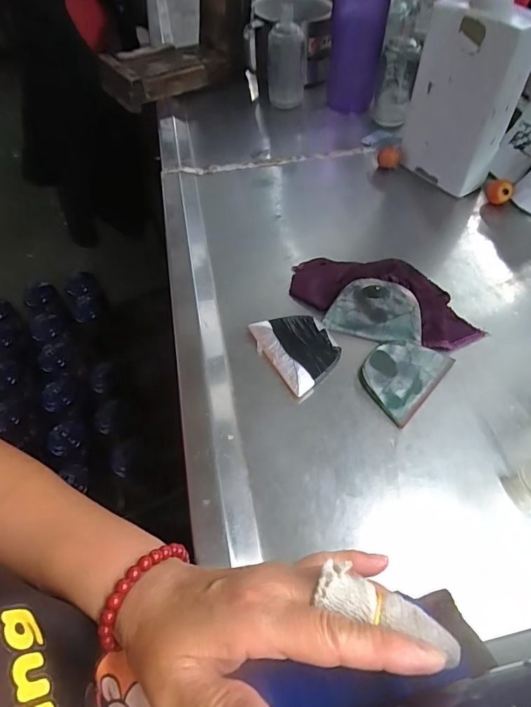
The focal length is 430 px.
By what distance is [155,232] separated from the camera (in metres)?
1.228

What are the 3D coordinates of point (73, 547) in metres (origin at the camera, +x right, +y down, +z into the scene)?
(-0.107, 0.109, 0.242)

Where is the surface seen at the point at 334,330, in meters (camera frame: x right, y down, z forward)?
(0.065, -0.021, 0.404)

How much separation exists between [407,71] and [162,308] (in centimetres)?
72.3

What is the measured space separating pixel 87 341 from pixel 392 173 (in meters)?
0.771

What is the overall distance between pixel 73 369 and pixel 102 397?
0.135 meters

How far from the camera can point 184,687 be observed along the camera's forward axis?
0.587 feet

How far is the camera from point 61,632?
20.9 cm

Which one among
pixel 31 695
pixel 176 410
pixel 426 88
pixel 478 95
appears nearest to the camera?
pixel 31 695

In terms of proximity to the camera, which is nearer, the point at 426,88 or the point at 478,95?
the point at 478,95

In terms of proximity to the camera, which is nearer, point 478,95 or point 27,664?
point 27,664

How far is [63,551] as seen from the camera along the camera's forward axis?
9.57 inches

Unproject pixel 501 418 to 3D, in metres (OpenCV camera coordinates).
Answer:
(0.193, 0.053, 0.354)

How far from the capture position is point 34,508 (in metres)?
0.266

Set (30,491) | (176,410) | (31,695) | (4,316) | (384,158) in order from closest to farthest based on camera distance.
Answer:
(31,695) < (30,491) < (384,158) < (176,410) < (4,316)

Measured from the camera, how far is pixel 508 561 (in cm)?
29.1

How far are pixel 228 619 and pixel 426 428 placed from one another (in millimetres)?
219

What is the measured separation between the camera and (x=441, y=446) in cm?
33.7

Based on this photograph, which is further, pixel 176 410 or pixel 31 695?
pixel 176 410

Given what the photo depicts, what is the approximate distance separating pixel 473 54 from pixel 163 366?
0.820 m

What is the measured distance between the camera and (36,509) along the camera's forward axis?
26.6 centimetres

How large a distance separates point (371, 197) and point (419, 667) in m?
0.522

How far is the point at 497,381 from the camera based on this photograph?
14.68 inches
